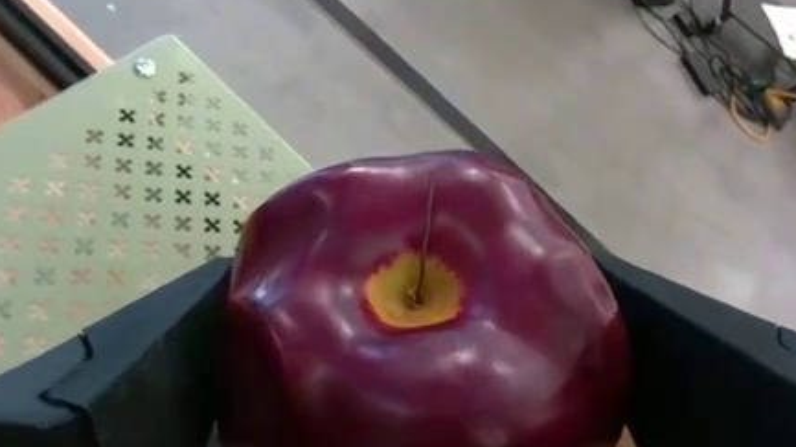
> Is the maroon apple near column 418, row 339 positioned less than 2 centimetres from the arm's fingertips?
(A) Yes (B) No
B
